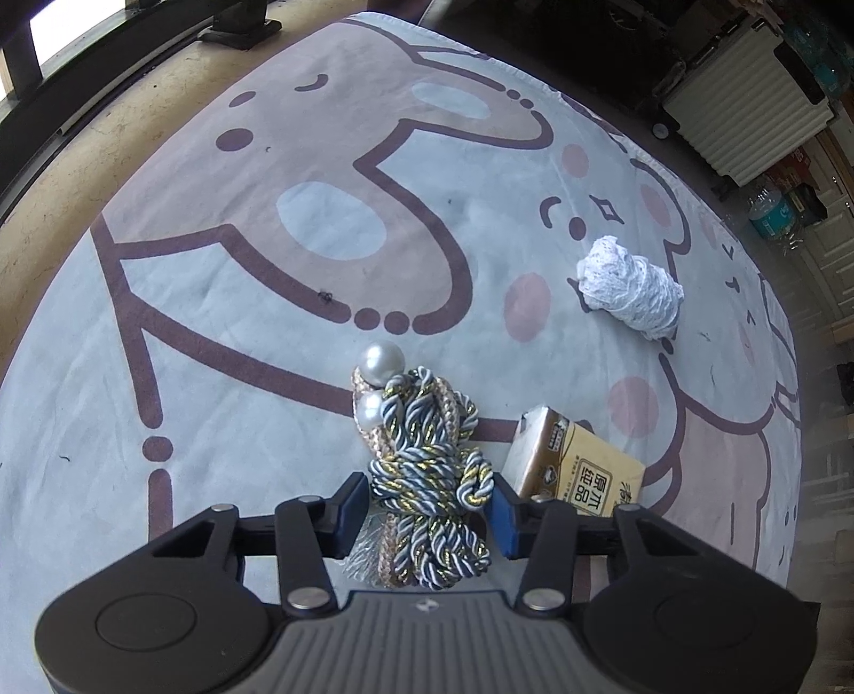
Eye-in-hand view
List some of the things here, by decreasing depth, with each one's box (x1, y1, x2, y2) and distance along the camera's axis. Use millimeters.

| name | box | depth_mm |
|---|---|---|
| white cloth roll | [576, 236, 684, 340] | 209 |
| tissue packet | [502, 405, 644, 516] | 169 |

